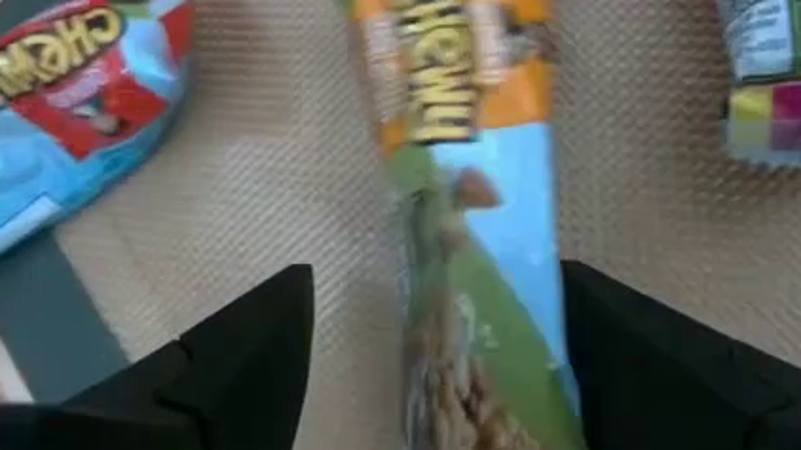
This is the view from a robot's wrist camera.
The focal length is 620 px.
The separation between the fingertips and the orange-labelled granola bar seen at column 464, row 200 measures 2.5 cm.
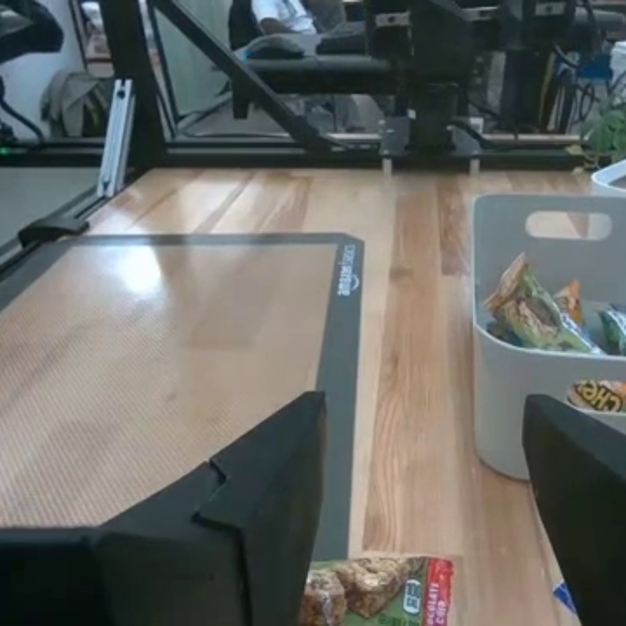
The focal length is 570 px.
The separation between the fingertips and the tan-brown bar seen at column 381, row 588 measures 12.5 cm.
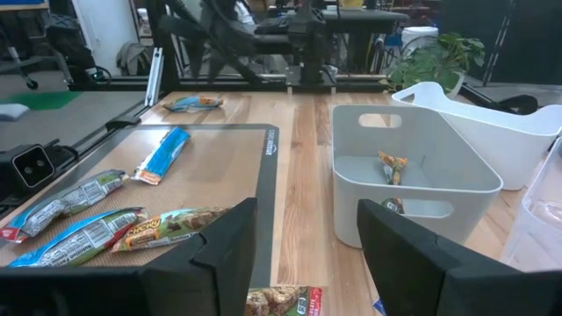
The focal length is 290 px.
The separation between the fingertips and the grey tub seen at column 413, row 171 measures 33.4 cm.
